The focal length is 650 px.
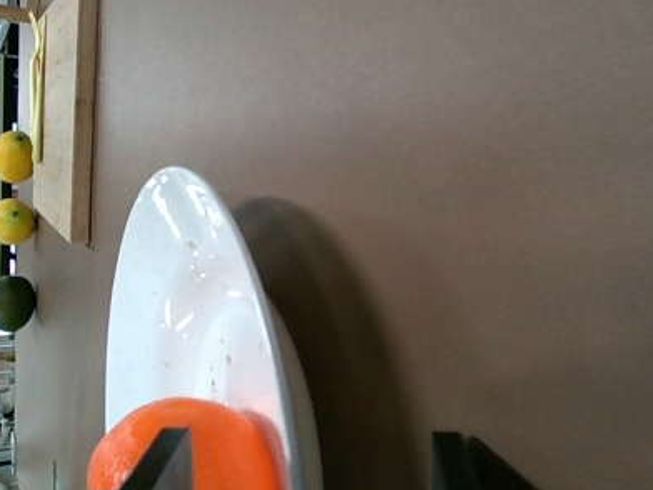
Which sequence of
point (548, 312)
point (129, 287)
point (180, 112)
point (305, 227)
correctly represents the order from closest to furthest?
point (548, 312)
point (305, 227)
point (129, 287)
point (180, 112)

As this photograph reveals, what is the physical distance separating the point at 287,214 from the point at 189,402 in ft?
0.249

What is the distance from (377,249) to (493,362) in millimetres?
54

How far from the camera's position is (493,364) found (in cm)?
14.7

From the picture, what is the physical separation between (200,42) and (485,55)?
21.3 centimetres

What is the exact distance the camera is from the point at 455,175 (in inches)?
6.24

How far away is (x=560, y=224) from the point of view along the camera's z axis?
130 millimetres

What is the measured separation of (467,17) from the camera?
0.507ft

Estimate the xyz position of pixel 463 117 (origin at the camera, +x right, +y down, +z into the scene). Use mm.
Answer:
(34, -31, 156)

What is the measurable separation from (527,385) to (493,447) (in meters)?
0.019

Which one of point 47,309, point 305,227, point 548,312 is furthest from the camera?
point 47,309

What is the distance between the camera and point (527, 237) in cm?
13.8

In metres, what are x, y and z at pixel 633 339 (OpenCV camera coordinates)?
(0.056, 0.017, 0.116)

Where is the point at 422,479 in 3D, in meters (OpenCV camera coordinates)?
(0.025, 0.061, 0.170)

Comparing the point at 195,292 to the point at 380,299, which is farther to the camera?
the point at 195,292

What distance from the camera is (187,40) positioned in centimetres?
34.6

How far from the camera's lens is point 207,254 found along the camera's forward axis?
0.266 metres

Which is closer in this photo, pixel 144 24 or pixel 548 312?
pixel 548 312

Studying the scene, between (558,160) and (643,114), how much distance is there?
20 millimetres

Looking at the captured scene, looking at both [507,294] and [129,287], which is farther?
[129,287]

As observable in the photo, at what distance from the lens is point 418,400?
0.171 metres

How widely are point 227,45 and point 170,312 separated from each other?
12.6cm

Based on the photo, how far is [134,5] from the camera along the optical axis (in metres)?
0.453
